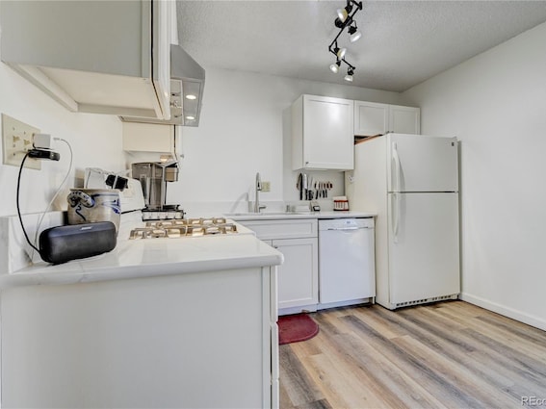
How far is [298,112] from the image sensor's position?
9.34 ft

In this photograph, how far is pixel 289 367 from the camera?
1.64m

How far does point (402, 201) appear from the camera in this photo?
246 centimetres

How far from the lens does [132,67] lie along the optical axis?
2.50ft

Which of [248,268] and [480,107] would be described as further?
[480,107]

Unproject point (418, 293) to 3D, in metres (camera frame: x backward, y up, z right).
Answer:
(-2.51, -0.82, 1.36)

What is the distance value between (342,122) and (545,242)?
195 cm

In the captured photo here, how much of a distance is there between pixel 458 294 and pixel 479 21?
7.92 feet

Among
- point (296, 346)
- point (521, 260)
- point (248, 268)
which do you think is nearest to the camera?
point (248, 268)

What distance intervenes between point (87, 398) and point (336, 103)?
9.50ft

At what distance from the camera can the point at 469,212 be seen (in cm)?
262

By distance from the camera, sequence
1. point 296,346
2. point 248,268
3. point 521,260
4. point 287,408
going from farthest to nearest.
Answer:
1. point 521,260
2. point 296,346
3. point 287,408
4. point 248,268

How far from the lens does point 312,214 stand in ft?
8.61

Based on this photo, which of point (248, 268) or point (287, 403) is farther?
point (287, 403)

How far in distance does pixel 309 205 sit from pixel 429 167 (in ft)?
4.05

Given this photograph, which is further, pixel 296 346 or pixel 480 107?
pixel 480 107

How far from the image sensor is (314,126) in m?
2.76

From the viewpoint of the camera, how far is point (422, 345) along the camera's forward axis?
6.07 ft

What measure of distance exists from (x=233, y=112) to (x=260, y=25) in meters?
0.90

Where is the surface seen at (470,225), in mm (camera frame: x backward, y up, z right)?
(-2611, -205, 1918)

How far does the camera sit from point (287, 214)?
8.77 feet

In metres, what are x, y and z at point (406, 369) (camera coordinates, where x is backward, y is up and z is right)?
(-1.59, -0.97, 0.79)

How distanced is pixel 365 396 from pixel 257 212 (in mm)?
1778
